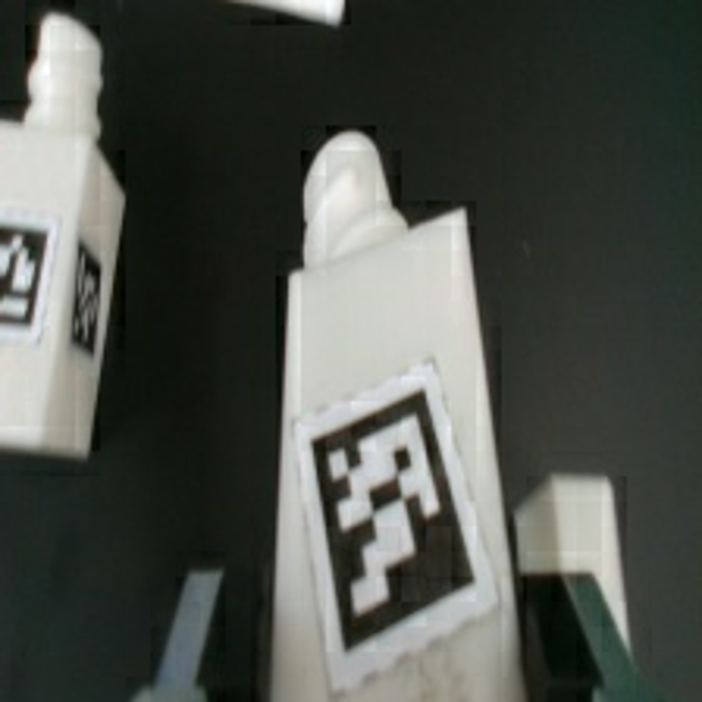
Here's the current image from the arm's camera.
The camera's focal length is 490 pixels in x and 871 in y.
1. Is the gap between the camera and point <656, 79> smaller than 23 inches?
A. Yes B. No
A
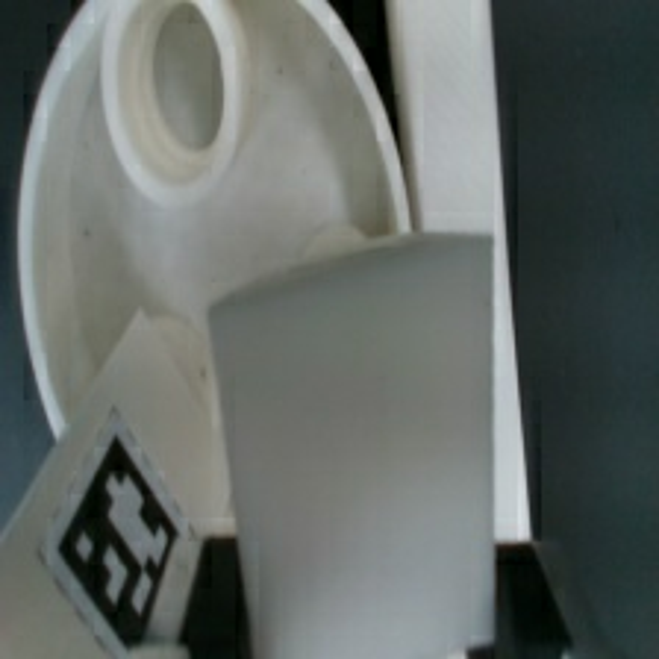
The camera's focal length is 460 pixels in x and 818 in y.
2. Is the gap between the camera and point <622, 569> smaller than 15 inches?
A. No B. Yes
B
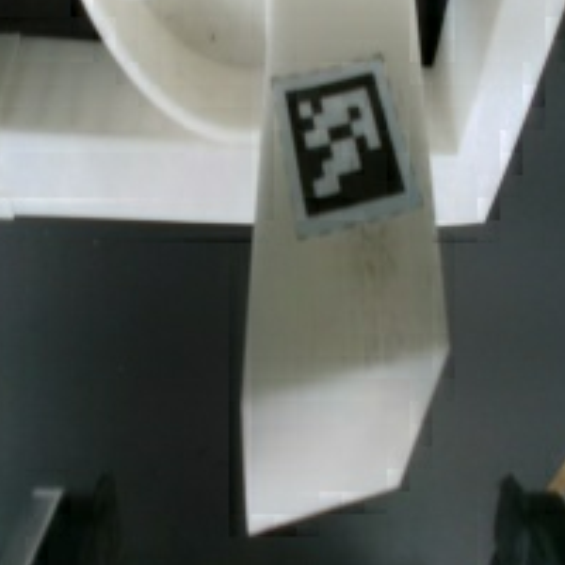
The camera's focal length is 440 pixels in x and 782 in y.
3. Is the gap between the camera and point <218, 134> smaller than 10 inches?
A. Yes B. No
A
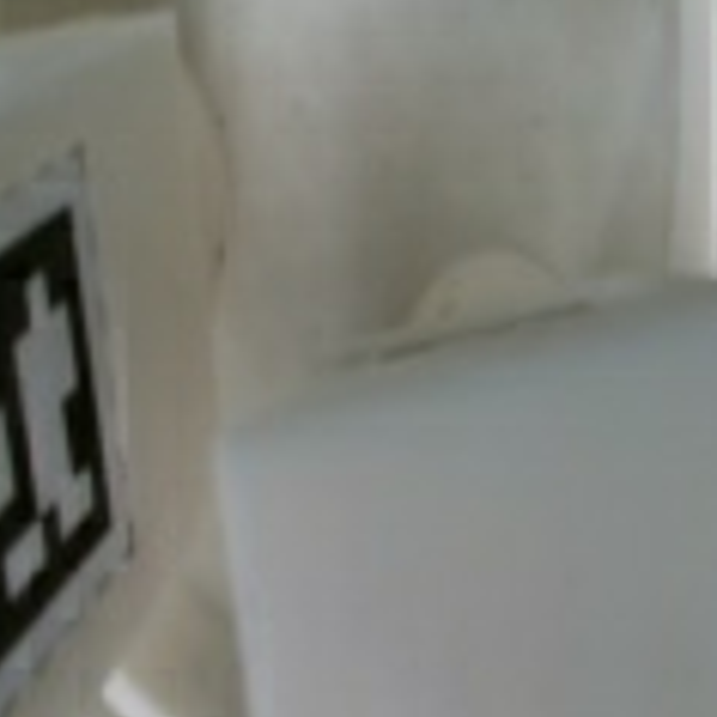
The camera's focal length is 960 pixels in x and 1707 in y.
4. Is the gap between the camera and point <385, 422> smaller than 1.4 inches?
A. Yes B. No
B
